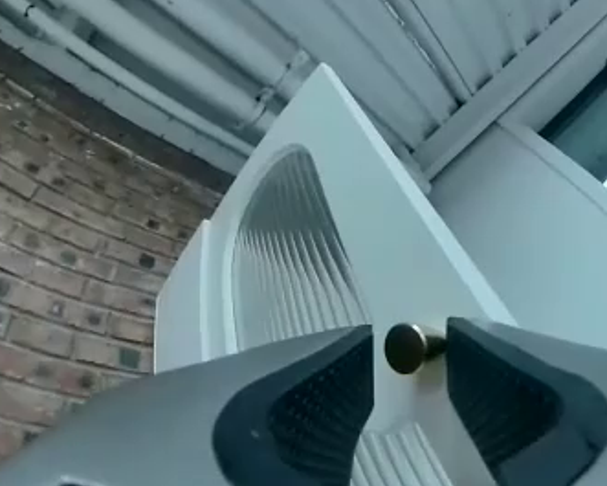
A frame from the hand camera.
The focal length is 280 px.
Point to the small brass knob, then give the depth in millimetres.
(409, 349), 109 mm
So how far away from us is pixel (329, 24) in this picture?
1032 mm
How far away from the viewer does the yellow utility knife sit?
yellow utility knife not found
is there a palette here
nope
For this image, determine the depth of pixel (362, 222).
158 mm
